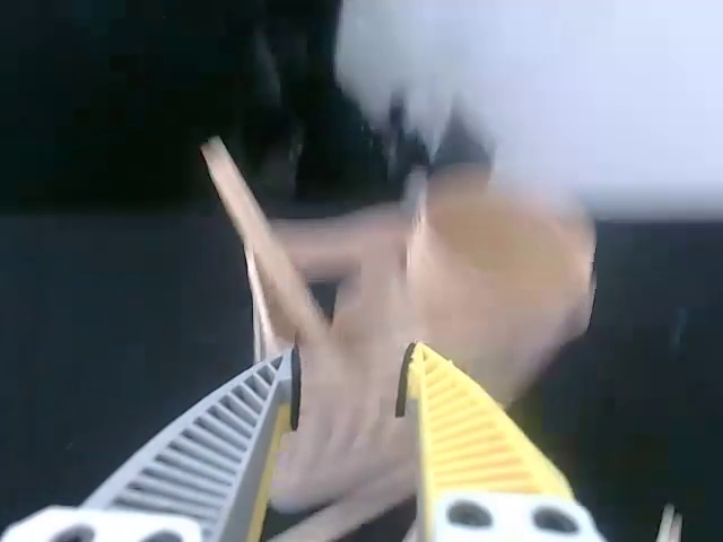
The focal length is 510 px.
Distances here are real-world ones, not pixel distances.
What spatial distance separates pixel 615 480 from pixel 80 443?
32.1cm

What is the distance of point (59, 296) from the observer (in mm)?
371

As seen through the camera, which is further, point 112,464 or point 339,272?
point 339,272

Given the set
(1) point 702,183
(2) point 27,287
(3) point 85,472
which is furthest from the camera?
(1) point 702,183

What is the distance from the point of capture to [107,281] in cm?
38.2

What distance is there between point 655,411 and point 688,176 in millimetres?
316

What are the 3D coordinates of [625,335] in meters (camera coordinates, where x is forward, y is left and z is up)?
(0.388, -0.208, -0.054)

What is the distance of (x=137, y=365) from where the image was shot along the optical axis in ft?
1.118

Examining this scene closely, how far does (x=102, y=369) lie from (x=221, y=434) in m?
0.282

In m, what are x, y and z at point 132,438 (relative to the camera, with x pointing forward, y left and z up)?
(0.311, 0.130, -0.105)

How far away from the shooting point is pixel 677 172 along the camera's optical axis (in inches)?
21.75

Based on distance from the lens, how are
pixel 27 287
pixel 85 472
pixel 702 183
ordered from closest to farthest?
pixel 85 472 < pixel 27 287 < pixel 702 183

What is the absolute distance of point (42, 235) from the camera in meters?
0.405

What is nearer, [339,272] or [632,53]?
[339,272]

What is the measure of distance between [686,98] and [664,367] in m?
0.328

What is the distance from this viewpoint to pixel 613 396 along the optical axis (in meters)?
0.349

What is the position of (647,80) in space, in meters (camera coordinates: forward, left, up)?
(0.567, -0.329, 0.202)

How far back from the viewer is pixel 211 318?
367 mm

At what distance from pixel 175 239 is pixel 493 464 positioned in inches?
14.59

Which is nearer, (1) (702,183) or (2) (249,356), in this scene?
(2) (249,356)

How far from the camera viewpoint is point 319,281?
1.290ft

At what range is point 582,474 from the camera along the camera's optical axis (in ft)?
1.026
